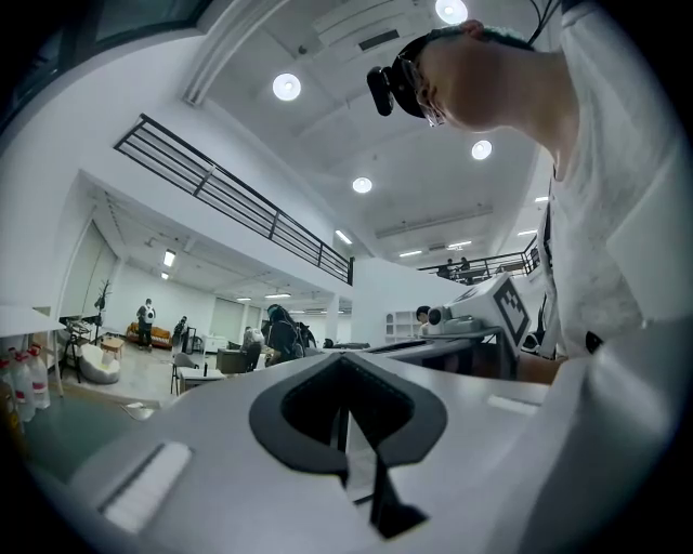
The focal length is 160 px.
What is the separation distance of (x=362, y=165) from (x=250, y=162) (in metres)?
3.119

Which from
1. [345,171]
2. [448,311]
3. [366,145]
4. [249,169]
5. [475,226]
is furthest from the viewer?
[475,226]

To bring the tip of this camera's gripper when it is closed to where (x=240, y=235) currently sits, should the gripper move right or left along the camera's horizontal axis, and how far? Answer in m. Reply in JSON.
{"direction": "left", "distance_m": 1.657}

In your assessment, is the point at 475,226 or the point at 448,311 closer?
the point at 448,311

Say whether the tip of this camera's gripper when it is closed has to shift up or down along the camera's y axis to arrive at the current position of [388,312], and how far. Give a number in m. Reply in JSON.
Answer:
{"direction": "down", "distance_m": 1.021}

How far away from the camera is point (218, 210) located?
2.114 metres

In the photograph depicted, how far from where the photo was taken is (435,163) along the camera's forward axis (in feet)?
12.845

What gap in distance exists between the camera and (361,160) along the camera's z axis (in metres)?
4.241

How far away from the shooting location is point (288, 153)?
11.519 ft

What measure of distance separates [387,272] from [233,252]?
158.91 inches

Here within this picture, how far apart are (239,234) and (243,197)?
86.6 cm

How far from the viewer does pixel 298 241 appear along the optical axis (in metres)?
3.796

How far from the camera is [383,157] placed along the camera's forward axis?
13.354 ft

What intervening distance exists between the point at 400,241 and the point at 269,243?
254.36 inches

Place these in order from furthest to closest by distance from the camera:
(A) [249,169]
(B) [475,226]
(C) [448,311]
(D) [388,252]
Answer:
(D) [388,252]
(B) [475,226]
(A) [249,169]
(C) [448,311]

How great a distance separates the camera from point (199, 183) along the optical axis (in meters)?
1.926

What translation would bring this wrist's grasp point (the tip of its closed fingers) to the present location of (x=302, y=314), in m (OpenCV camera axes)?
(-1.712, 1.745, 6.854)

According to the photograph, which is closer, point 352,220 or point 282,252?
point 282,252

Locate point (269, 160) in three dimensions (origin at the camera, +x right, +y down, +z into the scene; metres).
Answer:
(-1.758, -2.765, 3.315)

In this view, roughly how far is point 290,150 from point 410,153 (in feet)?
10.834

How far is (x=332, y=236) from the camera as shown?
5.346m

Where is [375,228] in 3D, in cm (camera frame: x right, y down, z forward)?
(150.3, -199.7, 699.8)

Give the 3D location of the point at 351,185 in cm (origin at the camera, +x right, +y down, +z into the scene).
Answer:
(34.0, -297.0, 507.6)

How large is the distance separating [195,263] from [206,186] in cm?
227.6

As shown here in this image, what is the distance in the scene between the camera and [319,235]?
4.703 metres

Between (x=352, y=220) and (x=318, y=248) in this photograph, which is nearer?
(x=318, y=248)

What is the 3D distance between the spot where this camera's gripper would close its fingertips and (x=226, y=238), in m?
2.798
